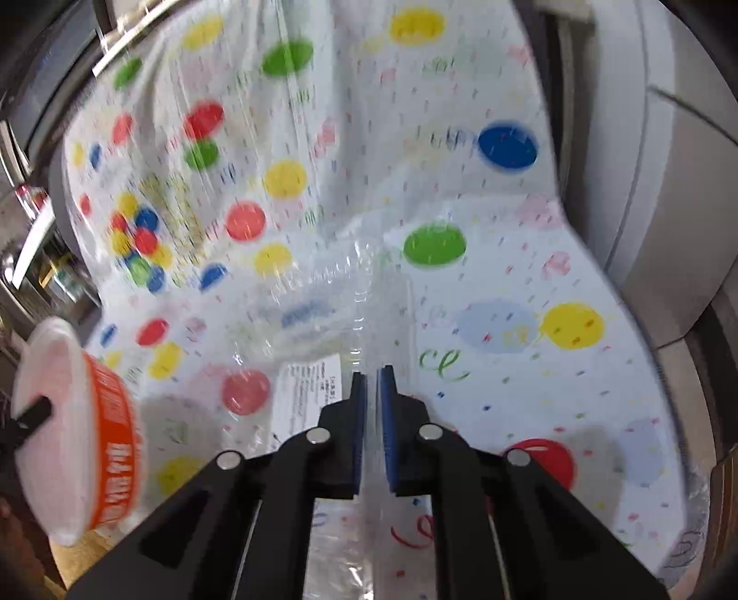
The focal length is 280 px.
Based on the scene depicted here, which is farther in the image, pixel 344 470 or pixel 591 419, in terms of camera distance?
pixel 591 419

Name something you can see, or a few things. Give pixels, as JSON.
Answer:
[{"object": "clear plastic wrapper", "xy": [323, 305]}]

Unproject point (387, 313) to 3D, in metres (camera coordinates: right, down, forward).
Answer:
(0.013, 0.001, 0.202)

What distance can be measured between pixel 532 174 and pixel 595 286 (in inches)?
4.51

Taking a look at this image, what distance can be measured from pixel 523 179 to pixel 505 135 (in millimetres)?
43

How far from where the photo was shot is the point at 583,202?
378 millimetres

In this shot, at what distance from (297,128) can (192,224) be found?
0.170 m

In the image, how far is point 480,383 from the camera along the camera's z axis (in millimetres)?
148

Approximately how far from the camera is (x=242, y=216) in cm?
26.6

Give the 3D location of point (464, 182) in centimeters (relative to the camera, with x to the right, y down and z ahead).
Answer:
(8.3, -11.2, 21.9)

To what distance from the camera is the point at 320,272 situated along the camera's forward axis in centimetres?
24.9

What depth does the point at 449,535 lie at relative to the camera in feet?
0.140

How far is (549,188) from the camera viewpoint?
20.4cm

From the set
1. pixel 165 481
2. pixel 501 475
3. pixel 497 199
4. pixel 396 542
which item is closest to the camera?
pixel 501 475

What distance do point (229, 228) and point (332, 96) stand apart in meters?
0.175

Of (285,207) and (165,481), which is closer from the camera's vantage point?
(165,481)

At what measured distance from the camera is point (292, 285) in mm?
246

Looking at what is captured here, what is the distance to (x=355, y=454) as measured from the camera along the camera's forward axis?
0.074 meters
